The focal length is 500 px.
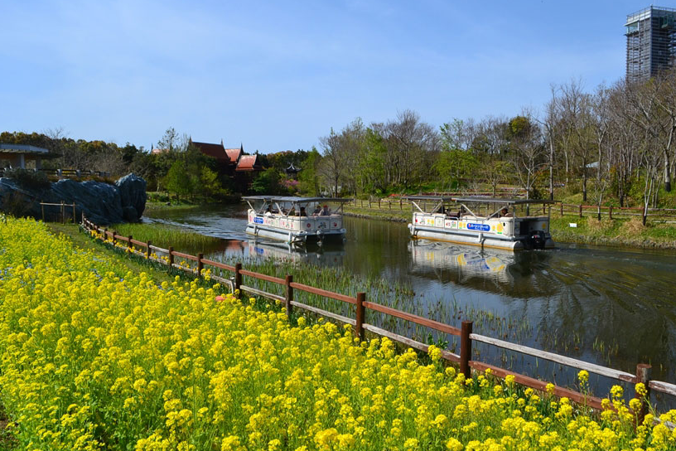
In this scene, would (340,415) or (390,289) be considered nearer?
(340,415)

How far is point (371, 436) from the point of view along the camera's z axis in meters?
4.35

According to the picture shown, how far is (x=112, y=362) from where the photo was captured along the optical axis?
5.37 m

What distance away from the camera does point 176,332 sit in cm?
647

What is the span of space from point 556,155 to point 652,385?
168 ft

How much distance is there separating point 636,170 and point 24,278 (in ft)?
135

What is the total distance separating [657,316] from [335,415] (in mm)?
11894

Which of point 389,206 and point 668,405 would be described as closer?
point 668,405

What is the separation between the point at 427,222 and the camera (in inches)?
1226

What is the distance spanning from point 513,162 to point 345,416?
48.5m

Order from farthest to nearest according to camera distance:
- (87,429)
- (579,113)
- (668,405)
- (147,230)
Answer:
(579,113), (147,230), (668,405), (87,429)

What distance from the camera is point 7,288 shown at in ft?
27.4

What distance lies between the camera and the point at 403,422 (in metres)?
4.52

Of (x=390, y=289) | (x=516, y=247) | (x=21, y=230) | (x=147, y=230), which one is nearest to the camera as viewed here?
(x=390, y=289)

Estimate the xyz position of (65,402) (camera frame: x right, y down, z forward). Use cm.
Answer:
(-269, 174, 499)

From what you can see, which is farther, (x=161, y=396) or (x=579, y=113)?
(x=579, y=113)

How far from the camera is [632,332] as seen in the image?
39.3ft

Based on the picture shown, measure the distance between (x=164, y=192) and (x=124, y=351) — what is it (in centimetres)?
7266

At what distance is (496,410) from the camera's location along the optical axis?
17.4ft

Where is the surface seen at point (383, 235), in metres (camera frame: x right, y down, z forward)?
(3.08, 0.69, 33.67)

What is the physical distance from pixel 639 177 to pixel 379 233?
20260mm

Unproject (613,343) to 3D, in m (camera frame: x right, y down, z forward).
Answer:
(6.12, 2.62, 11.09)

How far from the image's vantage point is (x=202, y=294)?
33.4 ft
